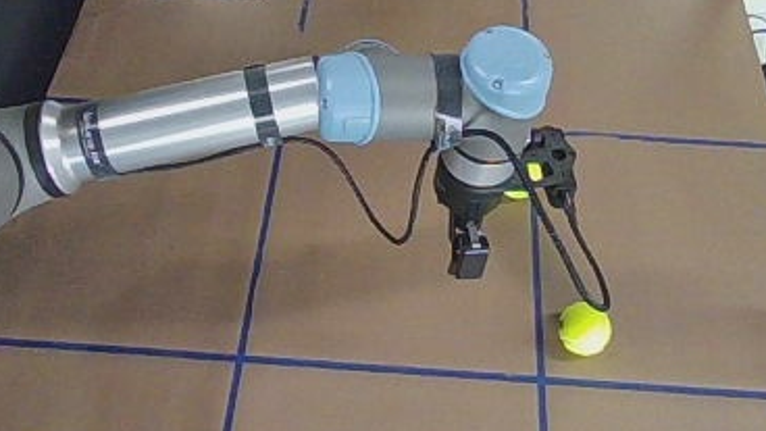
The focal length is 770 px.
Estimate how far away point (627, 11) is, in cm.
139.2
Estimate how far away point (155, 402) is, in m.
0.987
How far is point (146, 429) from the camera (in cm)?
97.0
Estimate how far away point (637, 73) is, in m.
1.304
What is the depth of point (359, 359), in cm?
102.1
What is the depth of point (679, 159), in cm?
120.6
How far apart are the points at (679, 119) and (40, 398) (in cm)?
102.8
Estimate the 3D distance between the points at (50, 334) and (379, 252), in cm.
46.1
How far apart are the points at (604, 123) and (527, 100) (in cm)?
66.8
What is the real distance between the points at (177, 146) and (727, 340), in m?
0.769
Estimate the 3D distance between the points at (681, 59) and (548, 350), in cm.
59.0
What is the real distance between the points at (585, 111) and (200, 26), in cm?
68.3
